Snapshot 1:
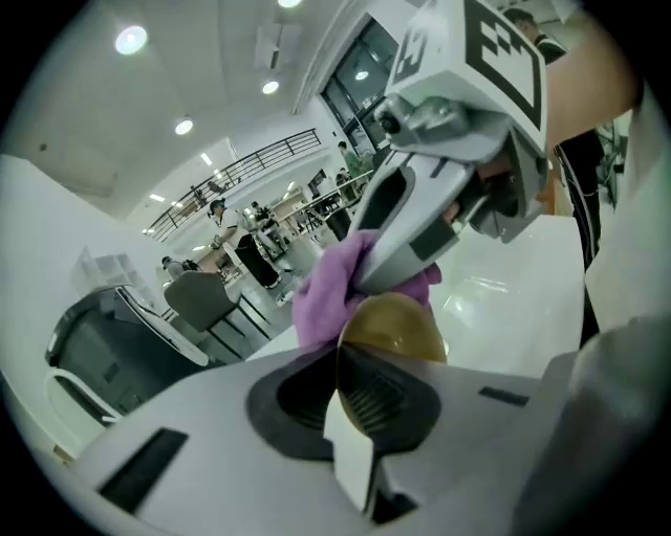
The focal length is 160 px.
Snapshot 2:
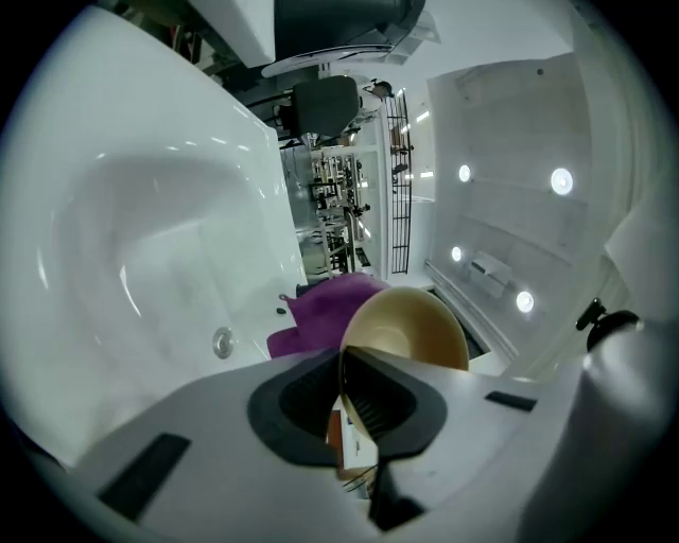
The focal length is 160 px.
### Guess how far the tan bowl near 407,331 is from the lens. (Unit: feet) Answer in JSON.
{"estimate_ft": 0.4}

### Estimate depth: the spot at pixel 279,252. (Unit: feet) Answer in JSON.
{"estimate_ft": 1.0}

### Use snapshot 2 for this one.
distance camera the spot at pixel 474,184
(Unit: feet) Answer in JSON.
{"estimate_ft": 12.4}

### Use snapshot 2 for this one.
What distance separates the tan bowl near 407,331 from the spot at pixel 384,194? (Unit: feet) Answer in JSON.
{"estimate_ft": 18.7}

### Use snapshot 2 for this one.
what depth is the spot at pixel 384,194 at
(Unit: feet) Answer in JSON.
{"estimate_ft": 16.6}

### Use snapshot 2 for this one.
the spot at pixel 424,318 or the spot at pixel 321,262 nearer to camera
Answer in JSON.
{"estimate": "spot at pixel 424,318"}

